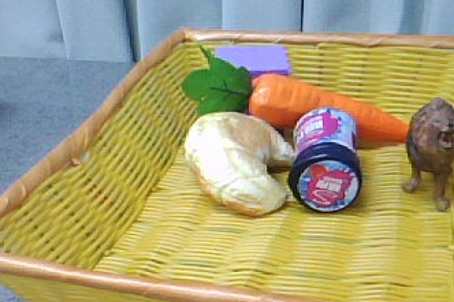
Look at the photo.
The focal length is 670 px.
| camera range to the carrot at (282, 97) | 51 centimeters |
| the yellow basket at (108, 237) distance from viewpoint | 45 centimeters |
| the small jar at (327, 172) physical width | 4 centimeters |
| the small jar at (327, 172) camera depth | 45 centimeters |
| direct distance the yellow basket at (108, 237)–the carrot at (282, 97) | 18 centimeters |
